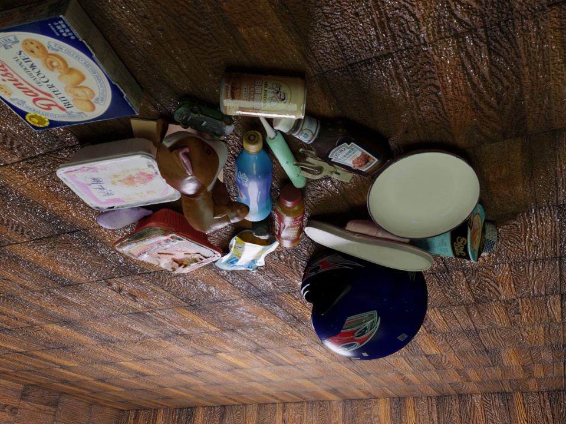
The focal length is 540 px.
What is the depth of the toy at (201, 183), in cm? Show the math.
Edges: (163, 119), (204, 232)
Actual span ~ 19.3 cm
Span in pixels = sqrt((204 - 163)**2 + (232 - 119)**2) = 120 px
Depth = focal length * actual span / span in pixels = 540 * 19.3 / 120 = 86.8 cm
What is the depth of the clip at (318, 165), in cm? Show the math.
Edges: (299, 150), (352, 177)
Actual span ~ 10.2 cm
Span in pixels = sqrt((352 - 299)**2 + (177 - 150)**2) = 59 px
Depth = focal length * actual span / span in pixels = 540 * 10.2 / 59 = 93.4 cm
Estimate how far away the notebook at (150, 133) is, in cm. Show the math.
Edges: (131, 118), (224, 164)
Actual span ~ 18.0 cm
Span in pixels = sqrt((224 - 131)**2 + (164 - 118)**2) = 104 px
Depth = focal length * actual span / span in pixels = 540 * 18.0 / 104 = 93.5 cm
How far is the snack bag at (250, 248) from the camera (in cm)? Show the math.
Edges: (215, 264), (278, 242)
Actual span ~ 15.2 cm
Span in pixels = sqrt((278 - 215)**2 + (264 - 242)**2) = 67 px
Depth = focal length * actual span / span in pixels = 540 * 15.2 / 67 = 122.5 cm
